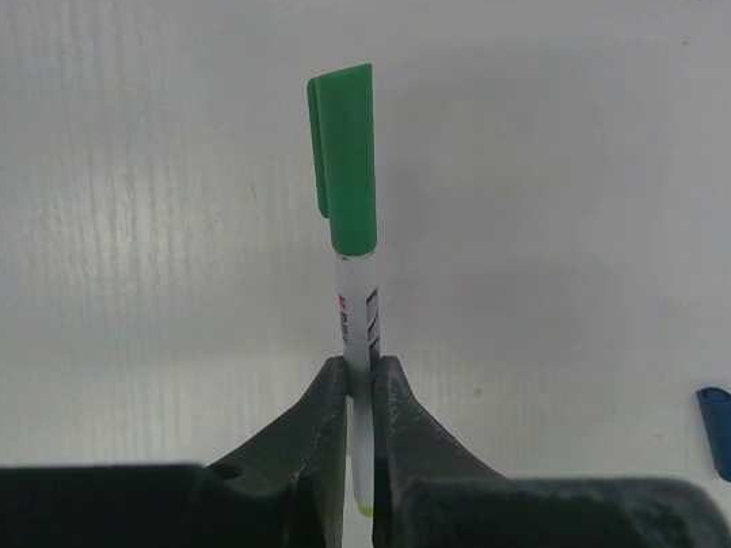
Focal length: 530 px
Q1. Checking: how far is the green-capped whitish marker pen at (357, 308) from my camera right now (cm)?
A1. The camera is 13.0 cm from the green-capped whitish marker pen at (357, 308).

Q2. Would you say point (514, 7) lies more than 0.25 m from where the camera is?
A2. no

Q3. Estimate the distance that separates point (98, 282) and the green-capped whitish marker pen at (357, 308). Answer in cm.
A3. I get 9.4 cm.

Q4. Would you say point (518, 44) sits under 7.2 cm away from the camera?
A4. no

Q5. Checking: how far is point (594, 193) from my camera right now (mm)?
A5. Somewhere near 189 mm.

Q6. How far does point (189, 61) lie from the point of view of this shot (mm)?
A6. That's 165 mm.

